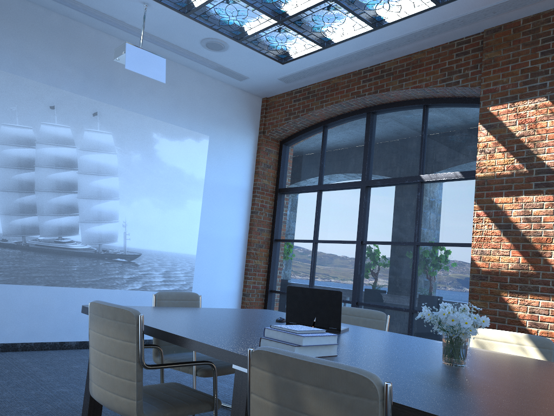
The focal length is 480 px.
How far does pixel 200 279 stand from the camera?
7120mm

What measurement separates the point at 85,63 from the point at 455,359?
5.60 meters

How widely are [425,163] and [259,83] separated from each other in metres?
2.84

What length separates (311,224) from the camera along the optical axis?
740 centimetres

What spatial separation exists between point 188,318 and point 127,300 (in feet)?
11.2

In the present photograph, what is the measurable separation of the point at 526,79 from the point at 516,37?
19.6 inches

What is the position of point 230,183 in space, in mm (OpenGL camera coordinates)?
(-731, 684, -7492)

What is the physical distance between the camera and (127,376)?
2437 mm

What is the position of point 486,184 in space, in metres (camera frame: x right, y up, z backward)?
(2.17, 0.44, -4.97)

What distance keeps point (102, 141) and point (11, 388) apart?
3.23 metres

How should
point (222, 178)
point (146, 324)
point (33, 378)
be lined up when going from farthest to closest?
point (222, 178) → point (33, 378) → point (146, 324)

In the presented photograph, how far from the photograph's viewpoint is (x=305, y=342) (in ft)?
6.83

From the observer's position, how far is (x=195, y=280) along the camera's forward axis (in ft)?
23.1

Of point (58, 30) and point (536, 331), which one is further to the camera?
point (58, 30)

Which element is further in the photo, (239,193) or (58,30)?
(239,193)

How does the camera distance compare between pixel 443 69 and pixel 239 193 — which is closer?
pixel 443 69

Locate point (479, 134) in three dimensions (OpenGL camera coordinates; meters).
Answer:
(2.15, 0.98, -5.10)

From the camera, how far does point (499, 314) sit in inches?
185

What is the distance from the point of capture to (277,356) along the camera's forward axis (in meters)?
1.55

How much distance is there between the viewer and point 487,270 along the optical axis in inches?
191

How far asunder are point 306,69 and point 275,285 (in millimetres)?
3371

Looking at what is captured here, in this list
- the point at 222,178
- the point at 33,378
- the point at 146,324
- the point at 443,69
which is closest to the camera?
the point at 146,324

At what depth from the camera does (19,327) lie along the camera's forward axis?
546cm
